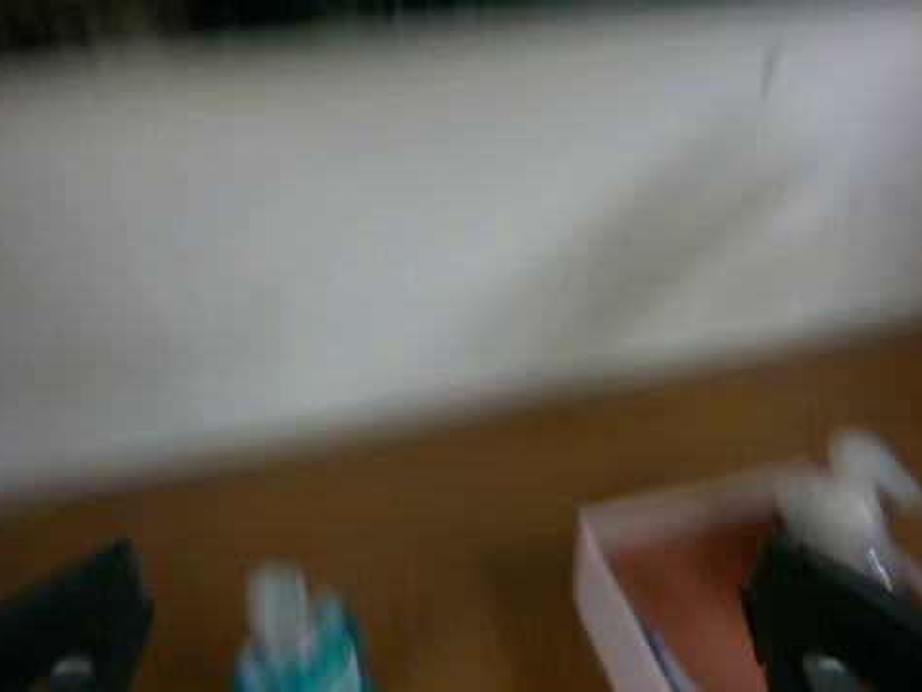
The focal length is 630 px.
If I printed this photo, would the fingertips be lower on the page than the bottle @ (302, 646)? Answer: no
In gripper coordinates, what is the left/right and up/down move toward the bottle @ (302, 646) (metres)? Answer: left by 0.080 metres / down by 0.221 metres
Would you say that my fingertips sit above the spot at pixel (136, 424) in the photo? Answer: no
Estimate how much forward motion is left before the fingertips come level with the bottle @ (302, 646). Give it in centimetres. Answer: 16.0 centimetres
